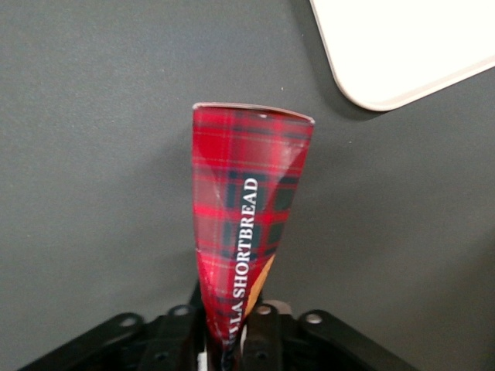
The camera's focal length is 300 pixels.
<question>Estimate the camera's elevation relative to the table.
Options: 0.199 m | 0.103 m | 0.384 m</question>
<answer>0.199 m</answer>
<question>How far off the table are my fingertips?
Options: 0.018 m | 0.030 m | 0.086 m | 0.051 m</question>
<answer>0.051 m</answer>
